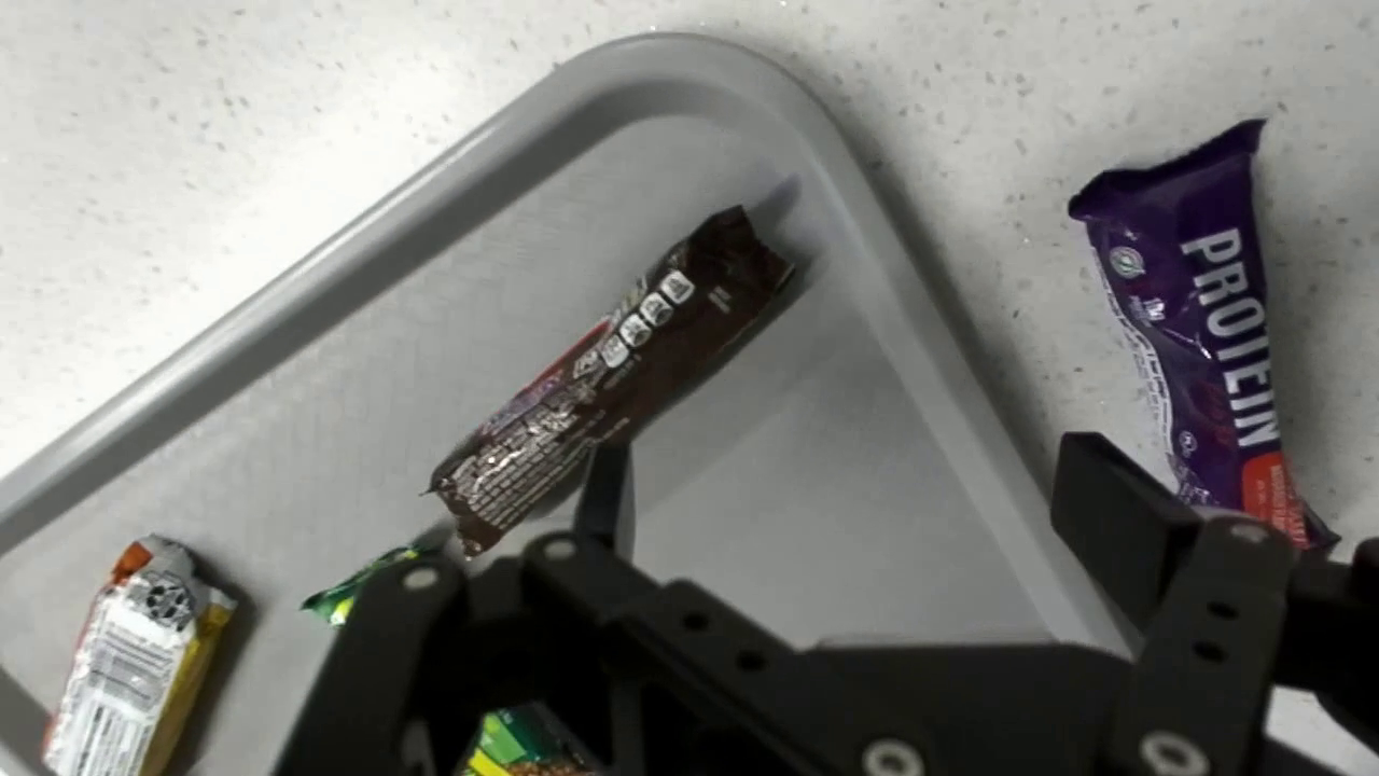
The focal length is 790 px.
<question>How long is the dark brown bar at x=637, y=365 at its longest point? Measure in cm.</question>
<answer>13.2 cm</answer>
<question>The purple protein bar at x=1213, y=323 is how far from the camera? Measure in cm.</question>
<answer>20.8 cm</answer>
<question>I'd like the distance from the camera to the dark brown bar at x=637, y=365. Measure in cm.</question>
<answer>22.0 cm</answer>
